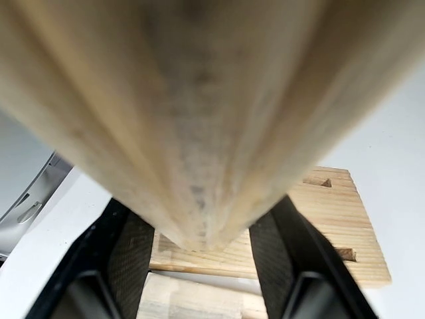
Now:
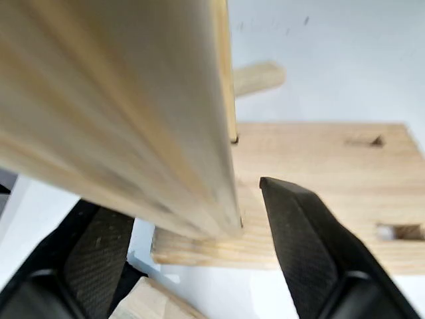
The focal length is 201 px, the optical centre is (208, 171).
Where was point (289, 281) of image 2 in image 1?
on the gripper
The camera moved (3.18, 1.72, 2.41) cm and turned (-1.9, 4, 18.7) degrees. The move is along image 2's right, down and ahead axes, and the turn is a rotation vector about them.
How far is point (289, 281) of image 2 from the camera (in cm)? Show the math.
In image 1: it moves with the camera, so can't triangulate
Depth ≈ 7.3 cm
